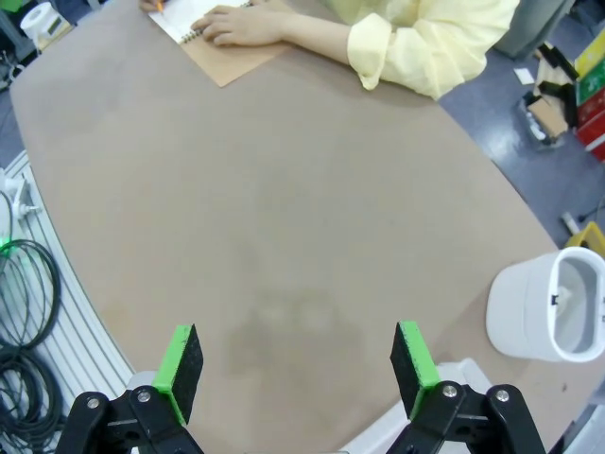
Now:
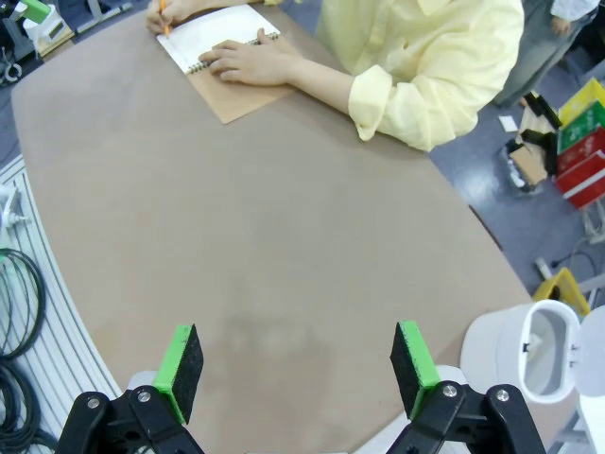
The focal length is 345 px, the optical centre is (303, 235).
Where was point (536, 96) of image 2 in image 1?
[550, 47]
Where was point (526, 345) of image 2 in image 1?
[554, 297]
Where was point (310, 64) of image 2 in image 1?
[304, 19]
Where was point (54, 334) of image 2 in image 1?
[71, 319]
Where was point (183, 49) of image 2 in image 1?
[177, 22]
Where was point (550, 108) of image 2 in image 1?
[566, 59]
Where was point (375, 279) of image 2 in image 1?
[390, 233]
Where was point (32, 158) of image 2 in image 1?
[34, 148]
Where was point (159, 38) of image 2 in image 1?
[151, 15]
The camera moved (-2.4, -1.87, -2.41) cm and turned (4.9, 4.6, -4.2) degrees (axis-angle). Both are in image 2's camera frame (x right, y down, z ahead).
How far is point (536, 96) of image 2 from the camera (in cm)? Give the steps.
Same point in image 1: (550, 47)
Lens distortion: too large to triangulate
Depth ≈ 199.6 cm
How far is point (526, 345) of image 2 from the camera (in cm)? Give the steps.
Same point in image 1: (554, 297)
Lens distortion: too large to triangulate
Depth ≈ 33.6 cm
